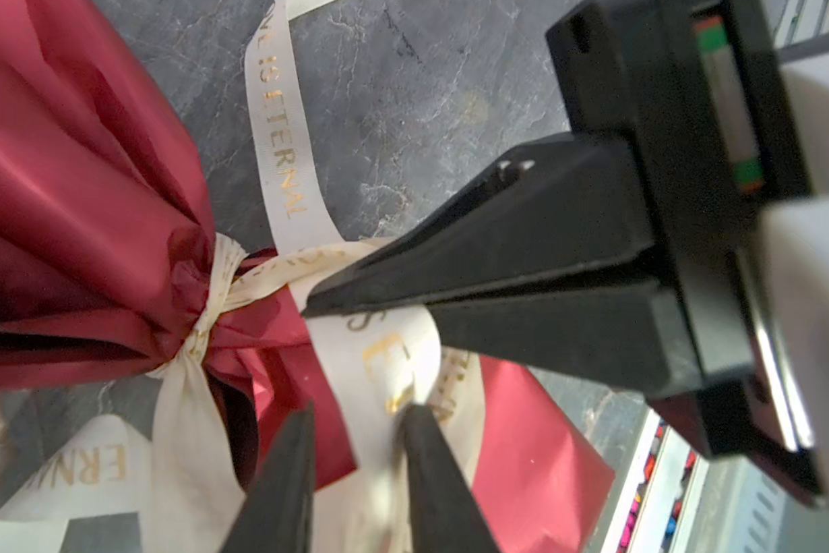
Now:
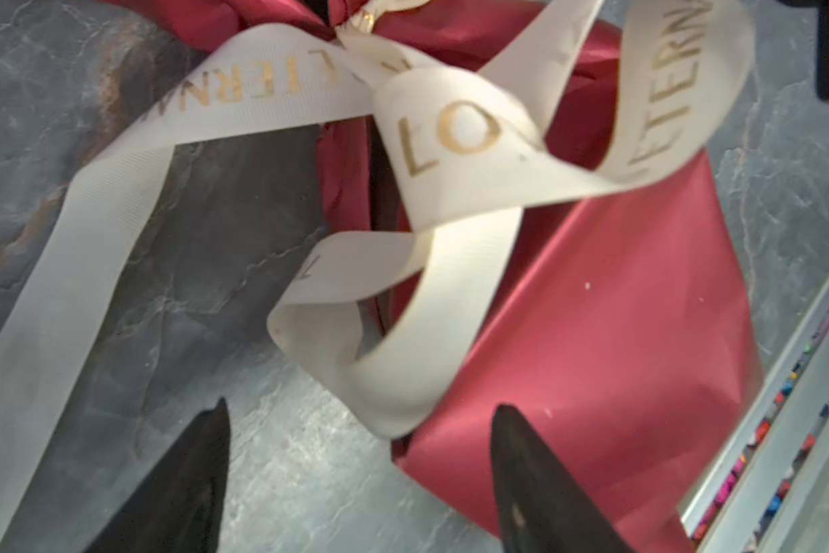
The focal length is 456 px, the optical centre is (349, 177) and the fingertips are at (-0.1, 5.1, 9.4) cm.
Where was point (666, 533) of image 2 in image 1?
out of view
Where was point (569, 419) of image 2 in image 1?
out of view
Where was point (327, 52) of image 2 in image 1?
[150, 446]
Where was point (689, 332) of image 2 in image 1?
[525, 495]
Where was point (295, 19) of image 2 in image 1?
[139, 369]
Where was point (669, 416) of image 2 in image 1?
out of view
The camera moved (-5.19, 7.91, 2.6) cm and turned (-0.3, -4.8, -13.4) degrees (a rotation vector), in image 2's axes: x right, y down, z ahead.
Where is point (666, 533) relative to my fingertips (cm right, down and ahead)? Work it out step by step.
Same point in image 1: out of view, so can't triangulate
Depth ≈ 13.1 cm
Right of the camera ≈ 9.1 cm
Down from the camera ≈ 9.6 cm
Offset = (right, down, depth) − fingertips = (9.1, 9.6, 13.1) − (-0.1, 5.1, 9.4) = (9.2, 4.5, 3.7) cm
Between the fingers? no
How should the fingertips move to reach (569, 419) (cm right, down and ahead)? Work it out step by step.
Same point in image 1: out of view, so can't triangulate
Depth ≈ 12.0 cm
Right of the camera ≈ 5.8 cm
Down from the camera ≈ 6.0 cm
Offset = (right, down, depth) − fingertips = (5.8, 6.0, 12.0) − (-0.1, 5.1, 9.4) = (5.9, 0.9, 2.6) cm
Between the fingers? no
